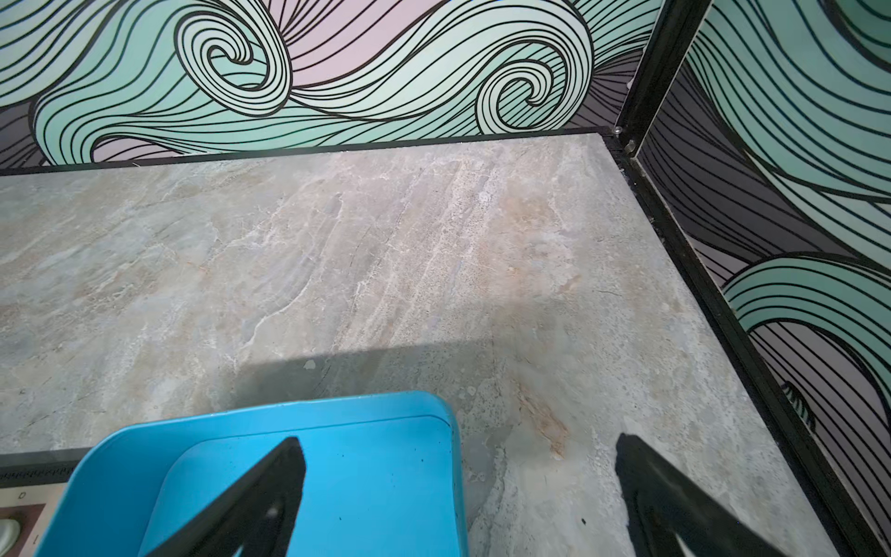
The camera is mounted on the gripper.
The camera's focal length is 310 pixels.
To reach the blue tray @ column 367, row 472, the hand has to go left.
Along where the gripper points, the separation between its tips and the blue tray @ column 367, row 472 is 6.2 cm.
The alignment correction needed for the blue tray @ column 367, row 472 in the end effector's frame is 5.5 cm to the left and 10.4 cm down.
